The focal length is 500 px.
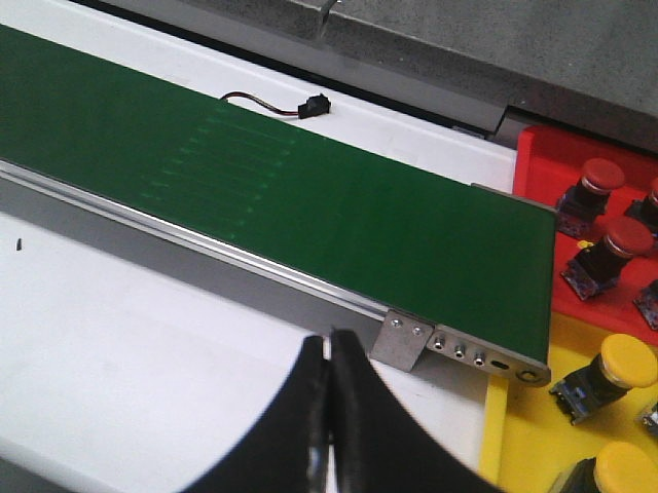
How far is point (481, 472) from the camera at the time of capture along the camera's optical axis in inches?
12.99

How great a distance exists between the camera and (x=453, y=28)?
564 mm

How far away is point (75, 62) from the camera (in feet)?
1.558

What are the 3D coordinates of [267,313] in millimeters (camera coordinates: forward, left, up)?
(412, 47, -64)

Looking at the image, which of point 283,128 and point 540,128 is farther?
point 540,128

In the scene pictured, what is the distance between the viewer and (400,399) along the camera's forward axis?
37.9cm

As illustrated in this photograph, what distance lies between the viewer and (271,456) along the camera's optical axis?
0.224 feet

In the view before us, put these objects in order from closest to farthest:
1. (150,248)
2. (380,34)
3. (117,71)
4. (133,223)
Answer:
(133,223)
(150,248)
(117,71)
(380,34)

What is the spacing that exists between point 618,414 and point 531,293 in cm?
12.3

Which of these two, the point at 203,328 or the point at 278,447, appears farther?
the point at 203,328

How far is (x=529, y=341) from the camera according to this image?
0.343 metres

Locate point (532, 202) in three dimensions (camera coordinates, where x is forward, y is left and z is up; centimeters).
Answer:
(43.2, -17.5, 2.7)

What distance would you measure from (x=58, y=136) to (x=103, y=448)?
9.58 inches

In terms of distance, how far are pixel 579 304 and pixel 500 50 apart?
278mm

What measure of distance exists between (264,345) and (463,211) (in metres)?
0.193

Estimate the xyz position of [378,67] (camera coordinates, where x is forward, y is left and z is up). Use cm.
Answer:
(58.9, -6.2, 19.4)

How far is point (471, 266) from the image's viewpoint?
0.379 meters

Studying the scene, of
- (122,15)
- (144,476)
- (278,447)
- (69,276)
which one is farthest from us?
(122,15)

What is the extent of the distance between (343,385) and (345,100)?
55.7cm

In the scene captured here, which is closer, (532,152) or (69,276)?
(69,276)

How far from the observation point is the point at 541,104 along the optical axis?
0.536 meters

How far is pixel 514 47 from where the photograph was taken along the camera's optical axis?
553mm

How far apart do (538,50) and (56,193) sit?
0.498 metres
